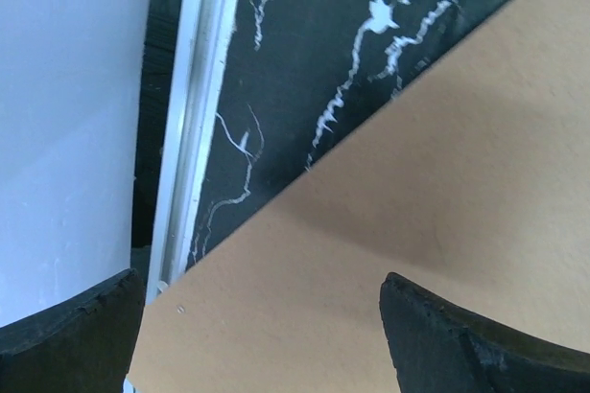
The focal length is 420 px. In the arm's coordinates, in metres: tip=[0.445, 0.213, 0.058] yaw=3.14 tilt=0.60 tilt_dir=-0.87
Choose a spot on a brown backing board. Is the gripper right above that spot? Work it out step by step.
Brown backing board: pixel (499, 192)
Spot straight below the gripper: (295, 241)
Error right in the image ≈ 0.073 m
Error up in the image ≈ 0.033 m
Image right, in the arm's axes = (cos(yaw), sin(yaw)) = (cos(3.14), sin(3.14)) = (-1.000, 0.002)
Image up, in the arm's axes = (-sin(yaw), cos(yaw)) = (-0.002, -1.000)
Move = error right · image right + error up · image up = 0.073 · (-1.000, 0.002) + 0.033 · (-0.002, -1.000) = (-0.073, -0.033) m
Target = tip + move = (0.445, 0.213) + (-0.073, -0.033) = (0.372, 0.180) m
Distance to move = √((-0.073)² + (-0.033)²) = 0.080 m
Lined up (within 0.02 m)? 0.080 ≥ 0.02, so no
